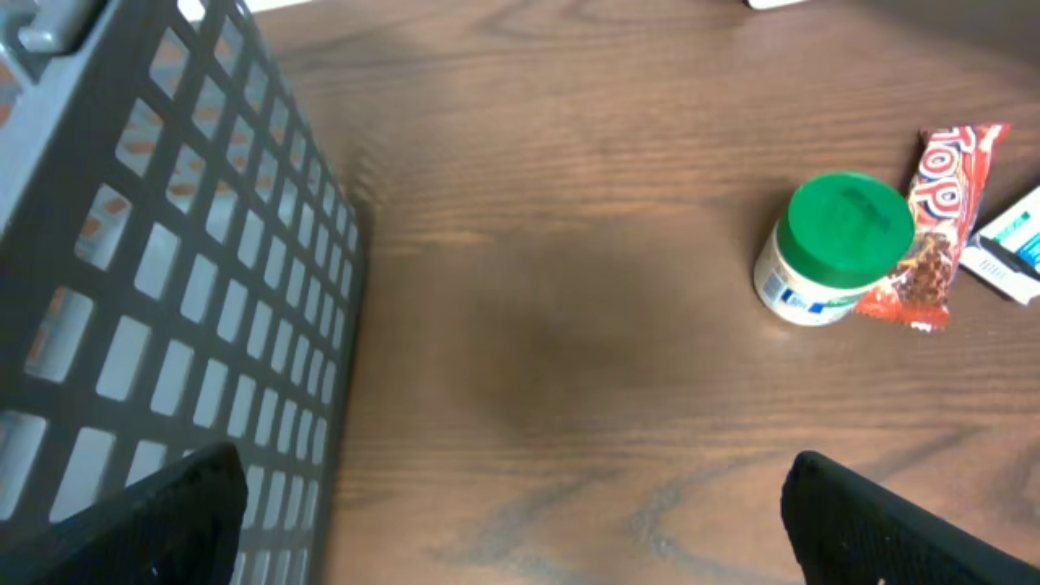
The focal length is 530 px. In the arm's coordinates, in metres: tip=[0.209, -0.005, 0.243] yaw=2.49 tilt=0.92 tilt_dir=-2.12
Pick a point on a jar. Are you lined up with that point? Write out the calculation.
Jar: pixel (842, 233)
Where the gripper would land, going straight down: (577, 531)
Error right in the image: about 0.154 m
Error up in the image: about 0.145 m
Image right, in the arm's axes = (cos(yaw), sin(yaw)) = (cos(2.49), sin(2.49)) = (-0.795, 0.606)
Image up, in the arm's axes = (-sin(yaw), cos(yaw)) = (-0.606, -0.795)
Move = error right * image right + error up * image up = 0.154 * (-0.795, 0.606) + 0.145 * (-0.606, -0.795) = (-0.210, -0.022) m
Target = tip + move = (0.209, -0.005) + (-0.210, -0.022) = (-0.001, -0.027) m
Length of the move = sqrt((-0.210)^2 + (-0.022)^2) = 0.211 m
Lined up (within 0.02 m)? 0.211 >= 0.02, so no
